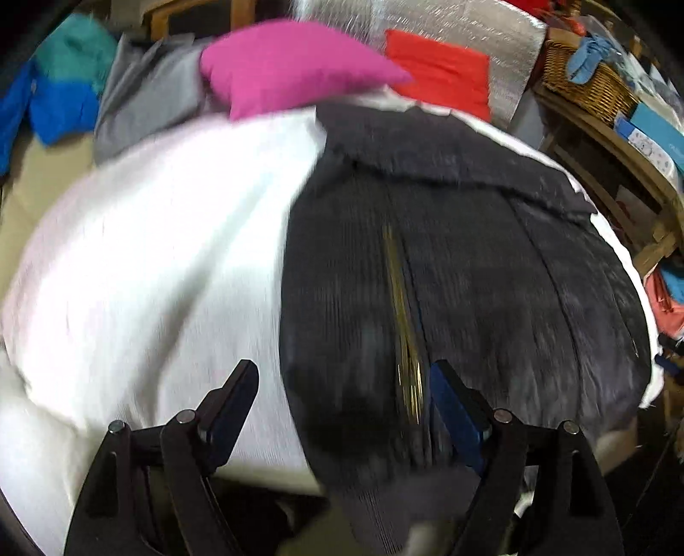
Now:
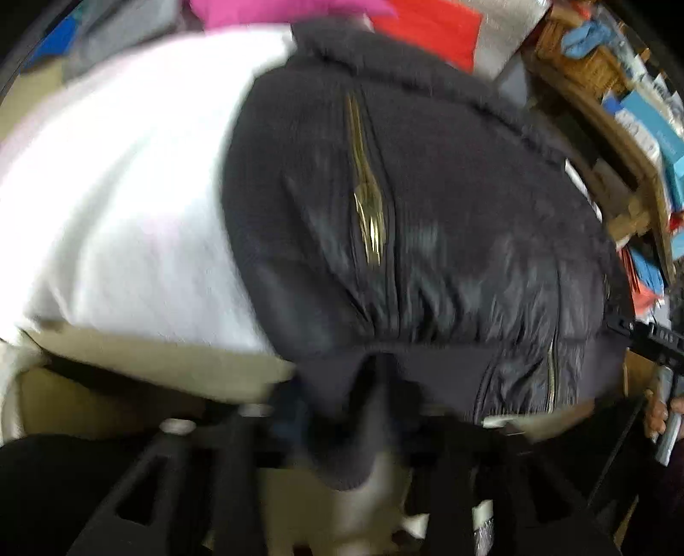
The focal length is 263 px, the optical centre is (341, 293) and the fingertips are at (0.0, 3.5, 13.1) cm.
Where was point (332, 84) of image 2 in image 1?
[367, 212]
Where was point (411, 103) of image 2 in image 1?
[440, 211]
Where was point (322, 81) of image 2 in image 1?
[357, 210]
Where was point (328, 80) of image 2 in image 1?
[363, 207]
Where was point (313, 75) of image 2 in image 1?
[348, 201]
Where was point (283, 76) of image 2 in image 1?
[319, 210]
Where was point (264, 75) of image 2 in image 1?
[299, 201]
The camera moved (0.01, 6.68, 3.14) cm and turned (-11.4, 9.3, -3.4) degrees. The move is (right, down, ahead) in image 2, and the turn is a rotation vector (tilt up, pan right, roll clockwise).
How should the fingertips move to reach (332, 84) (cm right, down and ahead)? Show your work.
Same point in image 1: (367, 212)
Lens distortion: too large to triangulate
Depth by eye: about 16.0 cm
Right of the camera: about -0.7 cm
Down from the camera: about -16.6 cm
Offset = (right, down, depth) - fingertips = (-0.7, -16.6, 16.0) - (0.0, 3.5, 13.1) = (-0.7, -20.1, 2.9) cm
Between the fingers? no
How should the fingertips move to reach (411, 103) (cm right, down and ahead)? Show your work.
Same point in image 1: (440, 211)
Lens distortion: too large to triangulate
Depth by eye: about 17.8 cm
Right of the camera: about 6.0 cm
Down from the camera: about -16.5 cm
Offset = (right, down, depth) - fingertips = (6.0, -16.5, 17.8) - (0.0, 3.5, 13.1) = (6.0, -20.0, 4.7) cm
Between the fingers? no
